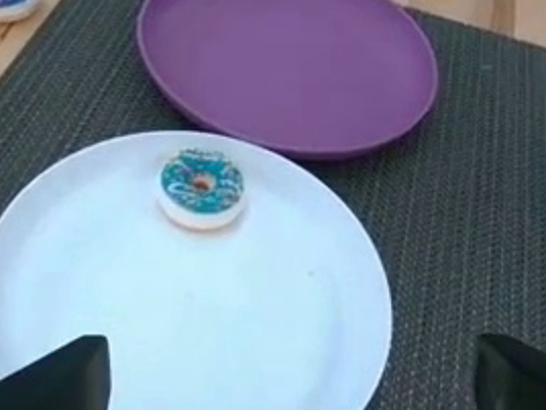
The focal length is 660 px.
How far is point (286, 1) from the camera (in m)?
0.485
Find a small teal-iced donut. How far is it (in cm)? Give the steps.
Pixel: (202, 184)
Endpoints: (159, 189), (243, 189)
Span in pixels = 243 - 159 = 84 px
Physical span ≈ 4.5 cm
Distance = focal length · physical span / span in pixels = 660 · 4.5 / 84 = 35.4 cm
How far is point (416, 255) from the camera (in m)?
0.376
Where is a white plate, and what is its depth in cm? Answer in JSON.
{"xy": [239, 311], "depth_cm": 33.1}
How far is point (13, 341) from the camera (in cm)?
29.4
